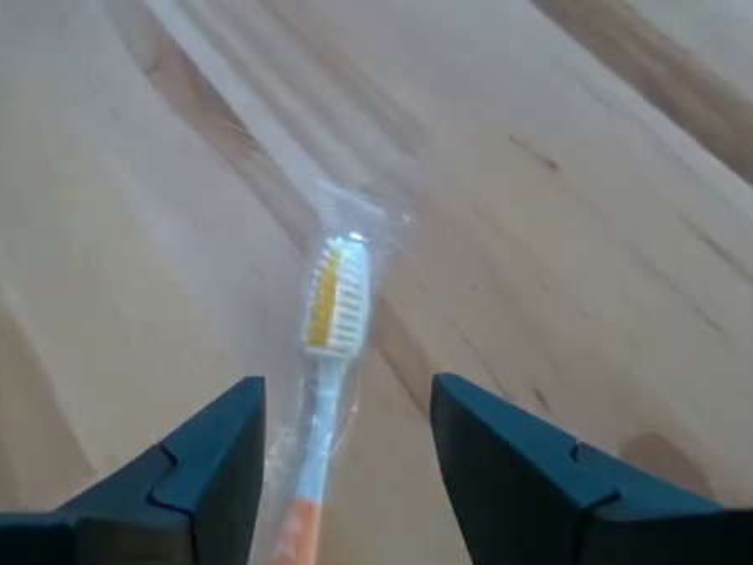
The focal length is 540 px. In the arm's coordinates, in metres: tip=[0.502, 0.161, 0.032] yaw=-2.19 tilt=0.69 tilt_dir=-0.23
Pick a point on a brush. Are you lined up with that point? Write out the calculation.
Brush: pixel (328, 358)
Going straight down, the gripper lands at: (385, 407)
Offset right in the picture ~ -0.014 m
Offset up in the picture ~ 0.012 m
Picture right, in the arm's axes = (cos(yaw), sin(yaw)) = (cos(-2.19), sin(-2.19)) = (-0.580, -0.814)
Picture up, in the arm's axes = (-sin(yaw), cos(yaw)) = (0.814, -0.580)
Move = offset right * picture right + offset up * picture up = -0.014 * (-0.580, -0.814) + 0.012 * (0.814, -0.580) = (0.018, 0.004) m
Goal = tip + move = (0.502, 0.161) + (0.018, 0.004) = (0.520, 0.165) m
Distance to move = sqrt(0.018**2 + 0.004**2) = 0.018 m
Lined up (within 0.02 m)? 0.018 < 0.02, so yes
